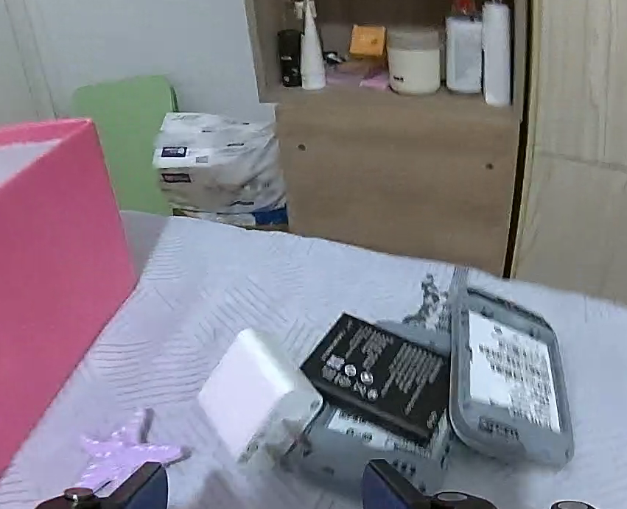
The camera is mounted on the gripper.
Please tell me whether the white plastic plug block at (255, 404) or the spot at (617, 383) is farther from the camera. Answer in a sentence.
Checking the white plastic plug block at (255, 404) against the spot at (617, 383), the farther from the camera turns out to be the spot at (617, 383).
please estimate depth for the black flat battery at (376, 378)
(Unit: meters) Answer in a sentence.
Measured from the camera, the black flat battery at (376, 378) is 0.229 meters away.
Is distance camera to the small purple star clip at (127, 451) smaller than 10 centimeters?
no
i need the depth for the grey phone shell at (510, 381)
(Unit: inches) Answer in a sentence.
The range from the camera to the grey phone shell at (510, 381) is 8.8 inches.
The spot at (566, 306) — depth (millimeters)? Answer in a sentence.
The camera is separated from the spot at (566, 306) by 294 millimeters.
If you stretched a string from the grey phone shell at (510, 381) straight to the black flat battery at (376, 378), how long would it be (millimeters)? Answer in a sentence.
The black flat battery at (376, 378) lies at a distance from the grey phone shell at (510, 381) of about 58 millimeters.
